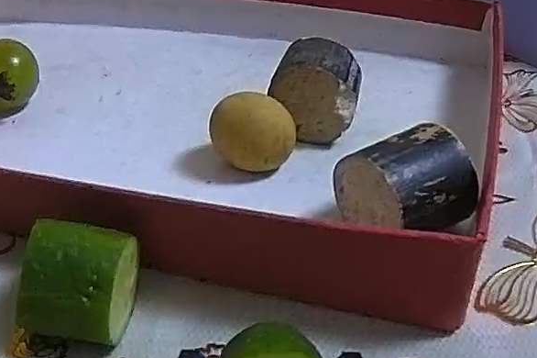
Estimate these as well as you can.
Query: Is the part of the shallow red-rimmed white tray at (138,55) lost if only the left half of the frame is kept?
(A) yes
(B) no
Result: (B)
Query: Splitting the photo down the middle, which half would be safe to throw away if the part of the shallow red-rimmed white tray at (138,55) is needed, left or right?
(A) right
(B) left
Result: (A)
